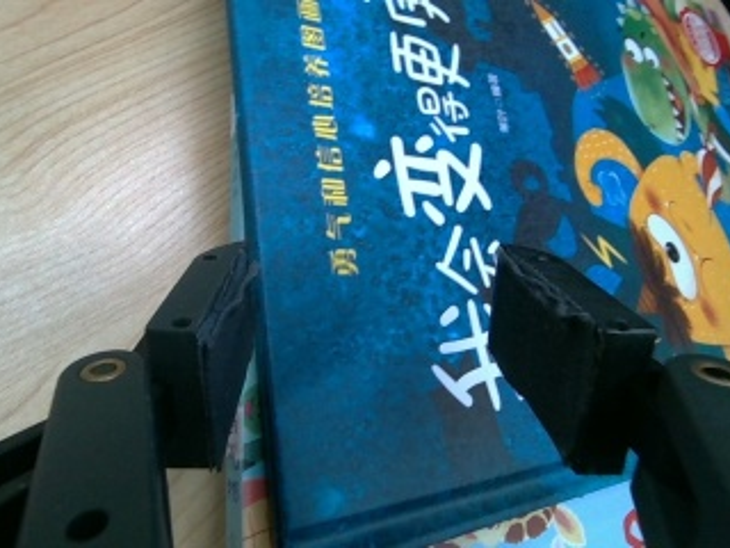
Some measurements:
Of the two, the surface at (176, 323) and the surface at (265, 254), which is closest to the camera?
the surface at (176, 323)

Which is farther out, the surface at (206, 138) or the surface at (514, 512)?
the surface at (206, 138)

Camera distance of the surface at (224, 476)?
roughly 121 mm

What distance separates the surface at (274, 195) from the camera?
roughly 114 mm

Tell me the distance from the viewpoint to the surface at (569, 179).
roughly 183 mm

